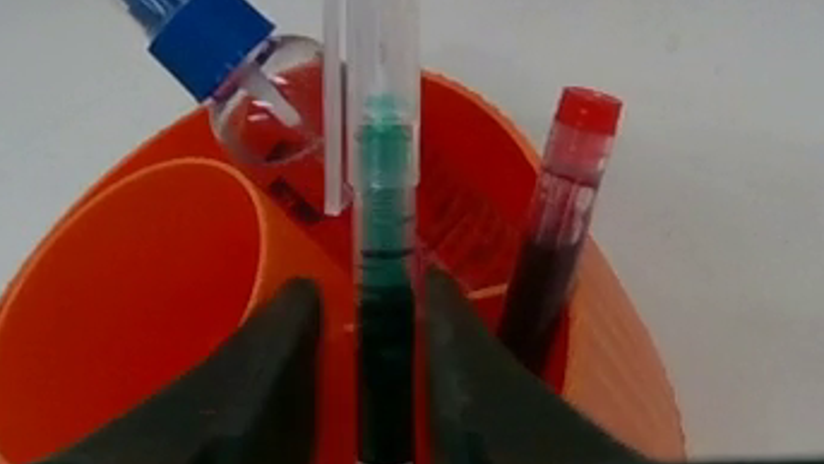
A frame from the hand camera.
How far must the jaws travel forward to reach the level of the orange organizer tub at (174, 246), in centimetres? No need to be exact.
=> ~2 cm.
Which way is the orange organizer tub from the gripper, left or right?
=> Left.
